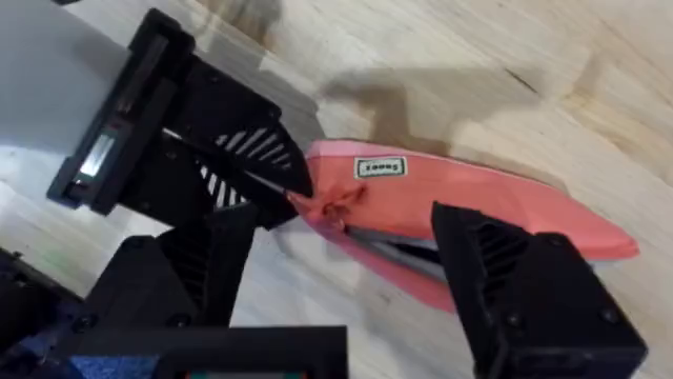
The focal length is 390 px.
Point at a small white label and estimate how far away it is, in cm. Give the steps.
Location: (386, 166)
Edge pixels: (354, 168), (406, 166)
Apparent size = sqrt((406 - 354)**2 + (168 - 166)**2) = 52 px
Actual size ~ 3.6 cm
Depth = focal length * actual size / apparent size = 390 * 3.6 / 52 = 27.0 cm
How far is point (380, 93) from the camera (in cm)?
30.6
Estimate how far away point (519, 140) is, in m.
0.31
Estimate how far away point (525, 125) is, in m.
0.30
